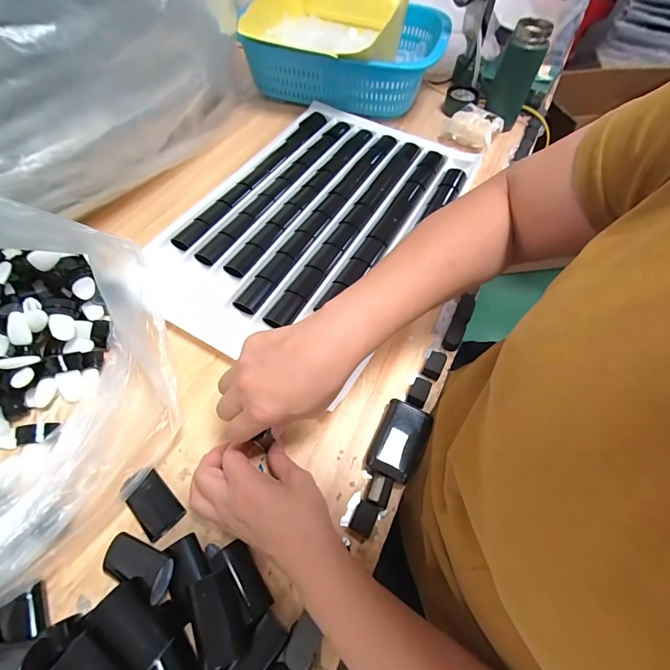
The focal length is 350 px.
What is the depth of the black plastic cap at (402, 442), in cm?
35.4
